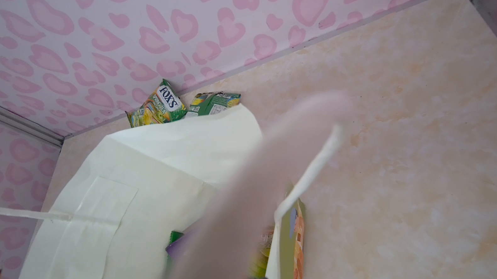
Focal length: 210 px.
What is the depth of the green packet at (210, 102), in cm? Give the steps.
True size ≈ 12.1 cm
Edges: (189, 106), (240, 98)
Size in the image = √((240 − 189)² + (106 − 98)²) = 52 px
Depth = focal length × true size / size in the image = 210 × 12.1 / 52 = 48.9 cm
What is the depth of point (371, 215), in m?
0.31
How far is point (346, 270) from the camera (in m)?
0.30
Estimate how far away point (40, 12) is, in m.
0.42
